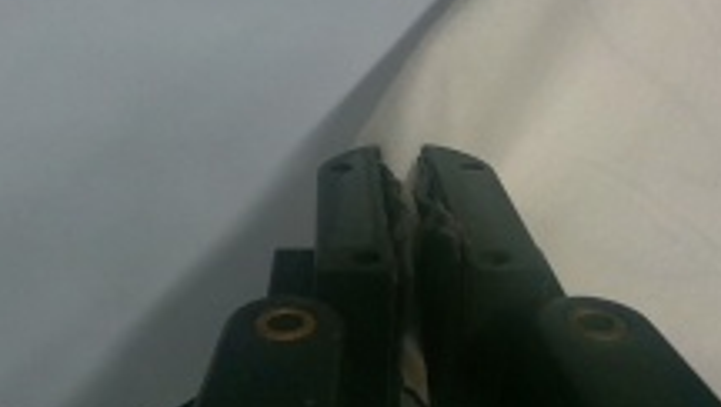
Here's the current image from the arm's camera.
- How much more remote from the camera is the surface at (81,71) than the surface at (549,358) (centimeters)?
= 7
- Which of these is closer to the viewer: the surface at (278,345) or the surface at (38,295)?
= surface at (278,345)
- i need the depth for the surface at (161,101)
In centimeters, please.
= 14
